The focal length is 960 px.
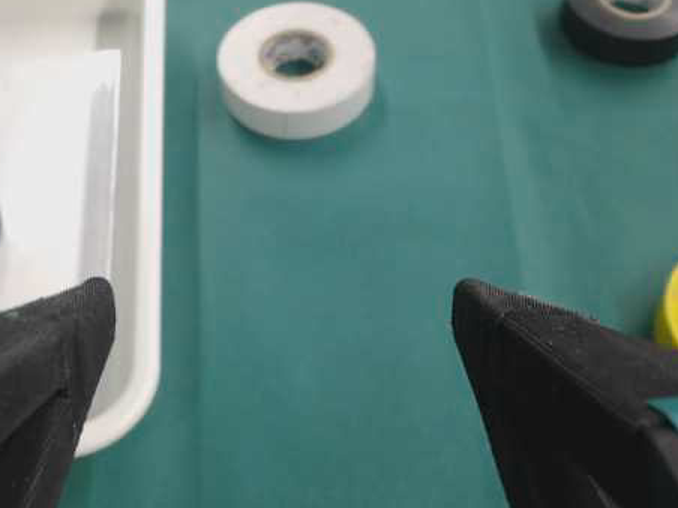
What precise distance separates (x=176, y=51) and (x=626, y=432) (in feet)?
1.387

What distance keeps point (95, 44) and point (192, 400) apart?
213 mm

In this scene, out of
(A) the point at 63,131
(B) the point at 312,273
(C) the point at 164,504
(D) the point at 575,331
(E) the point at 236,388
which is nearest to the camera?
(D) the point at 575,331

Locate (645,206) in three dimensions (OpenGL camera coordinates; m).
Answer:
(0.135, 0.021, -0.431)

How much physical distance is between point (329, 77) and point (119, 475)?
209 millimetres

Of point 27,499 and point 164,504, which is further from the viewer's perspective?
point 164,504

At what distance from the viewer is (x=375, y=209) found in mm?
429

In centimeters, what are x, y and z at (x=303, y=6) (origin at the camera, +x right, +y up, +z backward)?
(-1.8, 12.4, -48.0)

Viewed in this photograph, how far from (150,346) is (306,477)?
76 mm

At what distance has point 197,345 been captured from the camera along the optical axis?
0.386 meters

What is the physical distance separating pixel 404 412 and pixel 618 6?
252 millimetres

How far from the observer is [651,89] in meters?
0.474

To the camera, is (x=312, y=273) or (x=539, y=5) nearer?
(x=312, y=273)

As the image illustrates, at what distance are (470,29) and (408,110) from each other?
67 mm

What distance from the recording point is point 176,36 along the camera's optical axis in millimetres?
493

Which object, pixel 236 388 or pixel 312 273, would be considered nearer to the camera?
pixel 236 388

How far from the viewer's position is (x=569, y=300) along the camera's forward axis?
402 mm

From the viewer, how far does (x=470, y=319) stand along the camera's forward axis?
155 mm

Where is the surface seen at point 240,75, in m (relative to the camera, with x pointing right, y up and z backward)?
(-0.047, 0.085, -0.452)

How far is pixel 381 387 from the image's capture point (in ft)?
1.236

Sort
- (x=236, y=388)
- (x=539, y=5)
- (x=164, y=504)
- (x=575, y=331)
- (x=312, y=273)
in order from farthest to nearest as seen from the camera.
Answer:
1. (x=539, y=5)
2. (x=312, y=273)
3. (x=236, y=388)
4. (x=164, y=504)
5. (x=575, y=331)

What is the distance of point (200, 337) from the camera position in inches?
15.29

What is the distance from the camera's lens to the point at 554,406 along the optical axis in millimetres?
119
